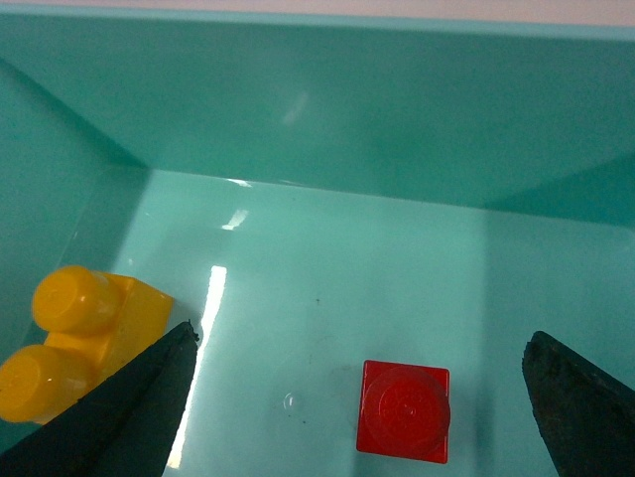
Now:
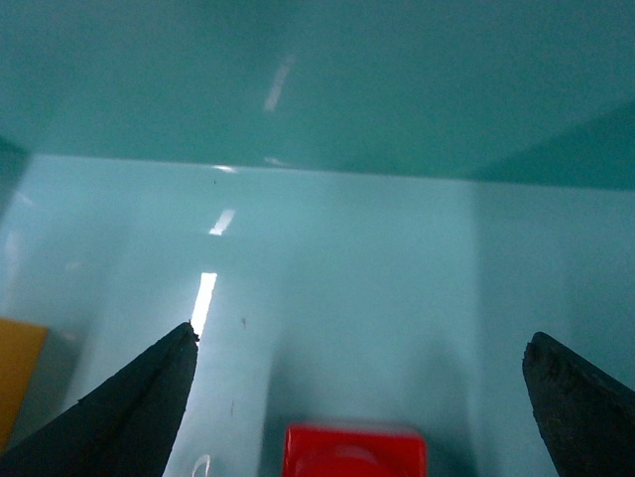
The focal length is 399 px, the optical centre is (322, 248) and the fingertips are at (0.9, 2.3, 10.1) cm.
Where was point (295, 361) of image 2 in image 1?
[353, 329]
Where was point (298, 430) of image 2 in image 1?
[371, 362]
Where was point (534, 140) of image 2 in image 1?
[535, 180]
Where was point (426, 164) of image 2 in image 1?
[437, 192]
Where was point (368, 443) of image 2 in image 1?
[416, 371]
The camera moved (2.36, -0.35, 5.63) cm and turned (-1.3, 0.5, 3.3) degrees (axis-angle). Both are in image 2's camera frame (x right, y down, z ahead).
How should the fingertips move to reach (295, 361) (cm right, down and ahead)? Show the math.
Match in image 1: (353, 329)
Lens distortion: small
Corrected for the turn = (353, 329) rotated by (1.3, -0.5, -3.3) degrees = (354, 318)
Parallax in x = 354 - 295 = 59 px
Pixels from centre = 354 - 322 = 32 px
Depth = (focal length × move right - pixels from centre × move ahead) / parallax = (399 × 2.36 - 32 × 5.63) / 59 = (941.64 - 180.16) / 59 = 761.48 / 59 = 12.9 cm
Right of the camera = (x - centre x) × depth / focal length = (295 - 322) × 12.9 / 399 = -0.9 cm
Down from the camera = (y - centre y) × depth / focal length = (361 - 248) × 12.9 / 399 = 3.7 cm
Offset = (right, down, depth) - fingertips = (-0.9, 3.7, 12.9) - (0.9, 2.3, 10.1) = (-1.8, 1.4, 2.8) cm
Would the fingertips close on that exact spot? no
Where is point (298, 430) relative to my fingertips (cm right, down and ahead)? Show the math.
Match in image 1: (371, 362)
Lens distortion: small
Corrected for the turn = (371, 362) rotated by (1.3, -0.5, -3.3) degrees = (373, 349)
Parallax in y = 349 - 430 = -81 px
Pixels from centre = 349 - 248 = 101 px
Depth = (focal length × move down - pixels from centre × move ahead) / parallax = (399 × (-0.35) - 101 × 5.63) / (-81) = (-139.65 - 568.63) / (-81) = -708.28 / (-81) = 8.7 cm
Right of the camera = (x - centre x) × depth / focal length = (298 - 322) × 8.7 / 399 = -0.5 cm
Down from the camera = (y - centre y) × depth / focal length = (430 - 248) × 8.7 / 399 = 4.0 cm
Offset = (right, down, depth) - fingertips = (-0.5, 4.0, 8.7) - (0.9, 2.3, 10.1) = (-1.4, 1.7, -1.4) cm
Would the fingertips close on that exact spot? yes
